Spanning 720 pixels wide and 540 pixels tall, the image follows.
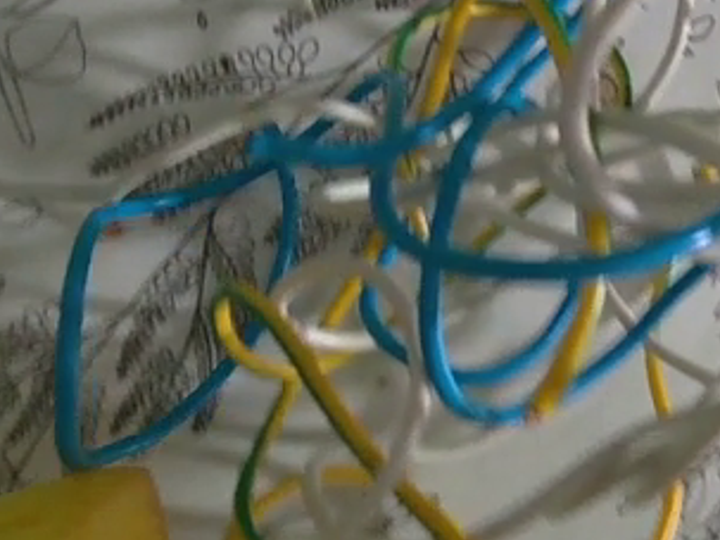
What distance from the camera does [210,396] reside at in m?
0.115

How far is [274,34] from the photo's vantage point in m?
0.120

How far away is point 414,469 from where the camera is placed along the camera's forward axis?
0.116m

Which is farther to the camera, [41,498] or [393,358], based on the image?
[393,358]

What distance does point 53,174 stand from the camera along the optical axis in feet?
0.385

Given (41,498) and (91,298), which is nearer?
(41,498)

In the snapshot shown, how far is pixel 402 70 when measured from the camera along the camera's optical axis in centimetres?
12.0

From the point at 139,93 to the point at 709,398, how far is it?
0.082 meters

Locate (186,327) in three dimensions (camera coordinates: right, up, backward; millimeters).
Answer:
(-20, -6, -116)

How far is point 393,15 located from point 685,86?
0.041 metres

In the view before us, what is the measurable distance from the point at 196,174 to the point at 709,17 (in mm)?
72

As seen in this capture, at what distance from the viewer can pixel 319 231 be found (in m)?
0.117

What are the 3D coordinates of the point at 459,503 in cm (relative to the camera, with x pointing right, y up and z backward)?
(1.2, -2.8, -11.5)

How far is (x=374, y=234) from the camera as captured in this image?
4.60 inches

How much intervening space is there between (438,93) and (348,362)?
1.39 inches

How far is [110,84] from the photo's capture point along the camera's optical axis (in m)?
0.118

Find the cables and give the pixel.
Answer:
(512, 289)

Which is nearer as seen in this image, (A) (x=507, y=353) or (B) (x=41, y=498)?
(B) (x=41, y=498)
